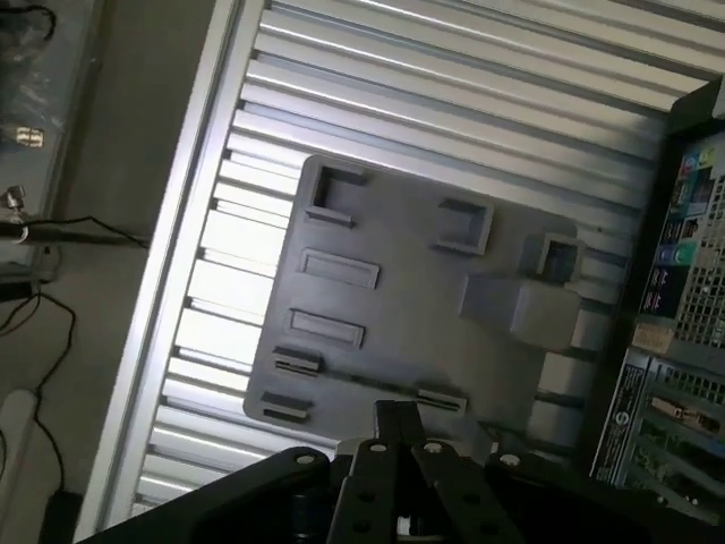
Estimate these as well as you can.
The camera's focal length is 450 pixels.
point [258, 214] → point [657, 248] length (mm): 303
point [127, 308] range from camera (mm): 1203
camera-to-point [104, 82] distance (mm): 1177
point [657, 248] camera range (mm): 330
point [286, 118] depth from viewpoint (mm): 349
farther target (point [326, 67], point [53, 160]): point [53, 160]
